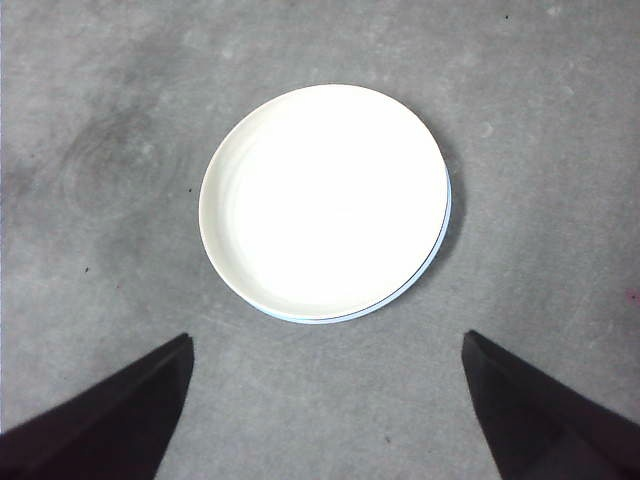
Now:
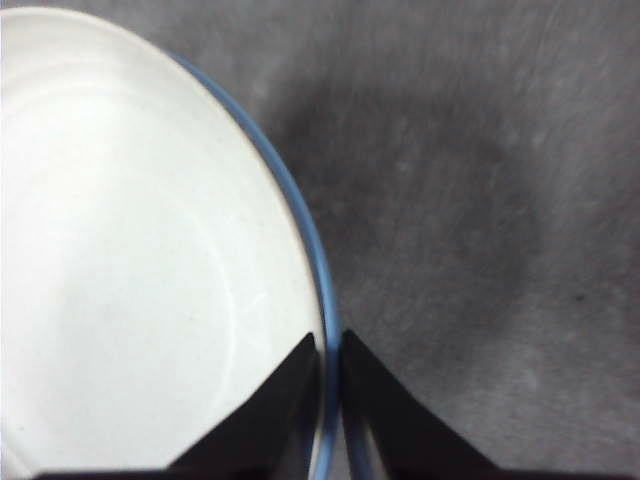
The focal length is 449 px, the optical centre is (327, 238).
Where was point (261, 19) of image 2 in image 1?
[230, 15]
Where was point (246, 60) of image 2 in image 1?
[219, 37]
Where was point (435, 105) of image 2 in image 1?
[334, 62]
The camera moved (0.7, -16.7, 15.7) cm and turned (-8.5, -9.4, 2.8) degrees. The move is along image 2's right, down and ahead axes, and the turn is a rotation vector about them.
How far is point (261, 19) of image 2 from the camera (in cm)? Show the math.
Same point in image 1: (230, 15)
Lens distortion: small
Corrected for the turn = (230, 15) rotated by (8.5, 9.4, -2.8) degrees = (287, -65)
Disparity in y = -65 - 19 = -84 px
Pixels from centre = -65 - 238 = -303 px
Depth = (focal length × move down - pixels from centre × move ahead) / disparity = (449 × (-16.7) - (-303) × 15.7) / (-84) = (-7498.3 - (-4757.1)) / (-84) = -2741.2 / (-84) = 32.6 cm
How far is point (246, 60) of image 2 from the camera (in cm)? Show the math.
Same point in image 1: (219, 37)
Lens distortion: small
Corrected for the turn = (219, 37) rotated by (8.5, 9.4, -2.8) degrees = (277, -38)
Disparity in y = -38 - 60 = -98 px
Pixels from centre = -38 - 238 = -276 px
Depth = (focal length × move down - pixels from centre × move ahead) / disparity = (449 × (-16.7) - (-276) × 15.7) / (-98) = (-7498.3 - (-4333.2)) / (-98) = -3165.1 / (-98) = 32.3 cm
